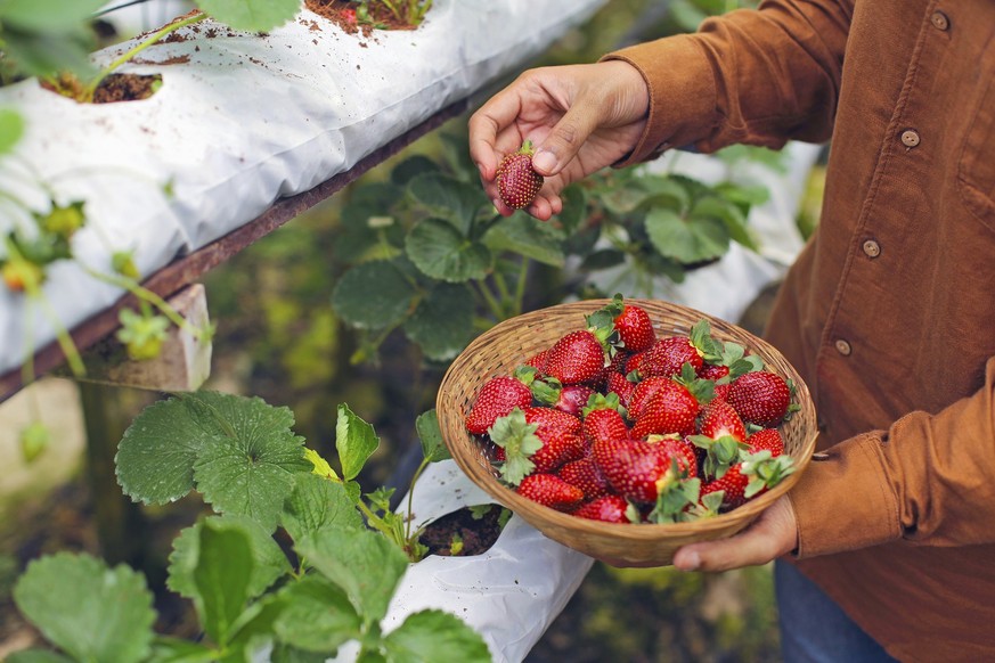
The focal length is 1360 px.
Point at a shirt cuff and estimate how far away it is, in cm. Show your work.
Location: (671, 95)
Opposite edges: (668, 148), (674, 37)
Apparent span = √((674 - 668)² + (148 - 37)²) = 111 px
Real span ≈ 9.3 cm
Depth = focal length · real span / apparent span = 1360 · 9.3 / 111 = 113.9 cm
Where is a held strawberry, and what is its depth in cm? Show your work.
Location: (519, 178)
Opposite edges: (515, 209), (522, 144)
Apparent span = √((522 - 515)² + (209 - 144)²) = 65 px
Real span ≈ 5.0 cm
Depth = focal length · real span / apparent span = 1360 · 5.0 / 65 = 104.6 cm
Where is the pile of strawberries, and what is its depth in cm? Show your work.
Location: (636, 423)
Opposite edges: (465, 418), (780, 425)
Apparent span = √((780 - 465)² + (425 - 418)²) = 315 px
Real span ≈ 22.3 cm
Depth = focal length · real span / apparent span = 1360 · 22.3 / 315 = 96.3 cm
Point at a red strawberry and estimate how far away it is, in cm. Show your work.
Location: (637, 467)
Opposite edges: (594, 459), (688, 468)
Apparent span = √((688 - 594)² + (468 - 459)²) = 94 px
Real span ≈ 6.3 cm
Depth = focal length · real span / apparent span = 1360 · 6.3 / 94 = 91.1 cm
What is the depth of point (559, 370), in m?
1.024
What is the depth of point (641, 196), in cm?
141.2
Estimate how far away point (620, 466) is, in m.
0.909
